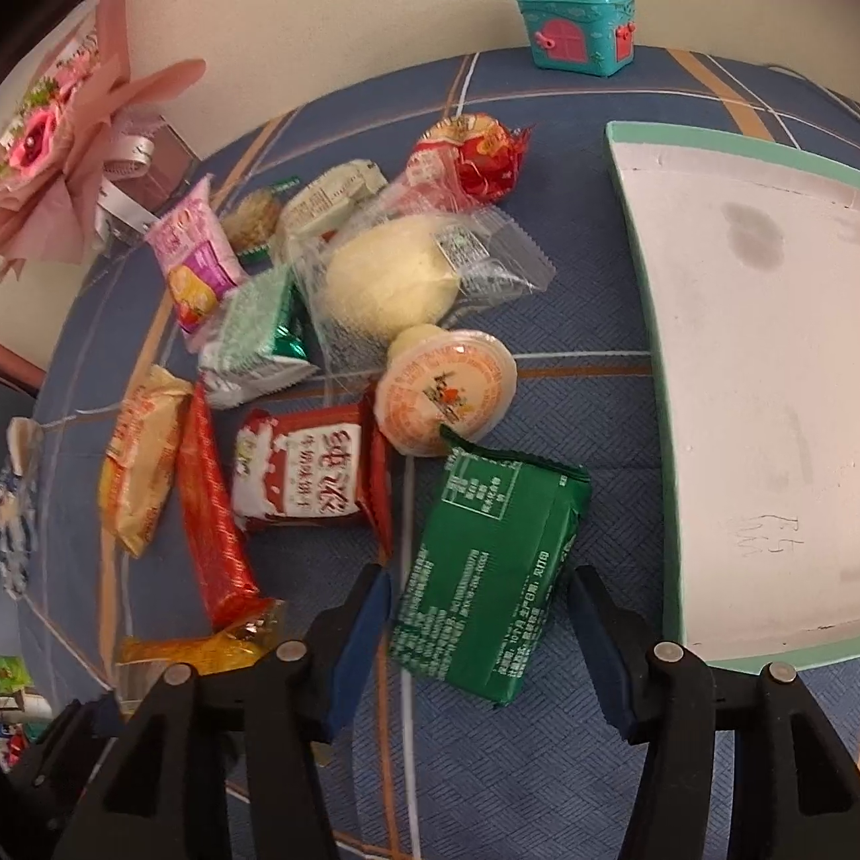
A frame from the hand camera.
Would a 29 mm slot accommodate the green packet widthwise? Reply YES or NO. NO
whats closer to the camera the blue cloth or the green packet green packet
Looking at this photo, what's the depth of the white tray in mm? 117
